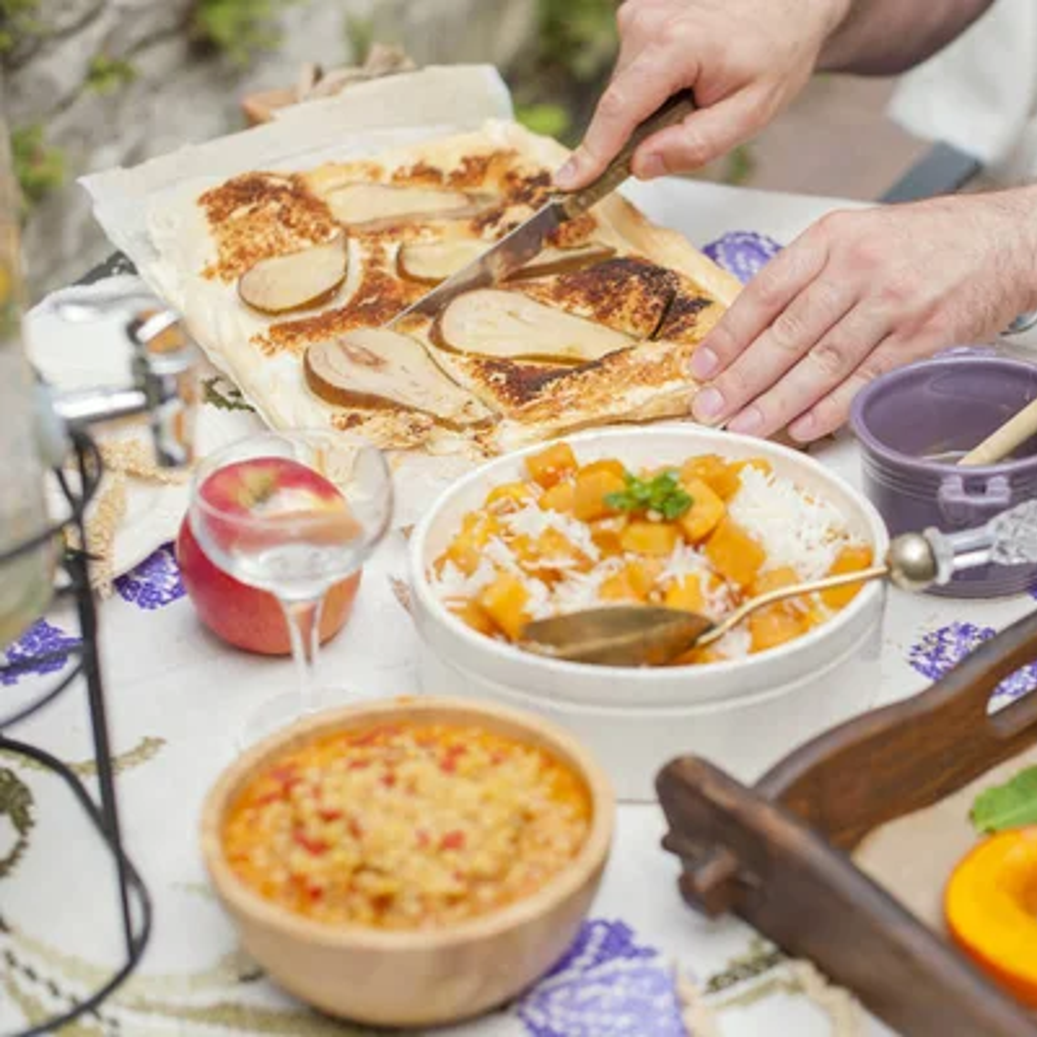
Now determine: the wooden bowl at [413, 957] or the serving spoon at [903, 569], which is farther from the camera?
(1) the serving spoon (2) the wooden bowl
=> 1
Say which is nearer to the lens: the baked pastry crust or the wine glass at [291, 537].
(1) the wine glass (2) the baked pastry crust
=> 1
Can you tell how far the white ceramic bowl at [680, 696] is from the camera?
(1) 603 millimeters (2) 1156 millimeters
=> 2
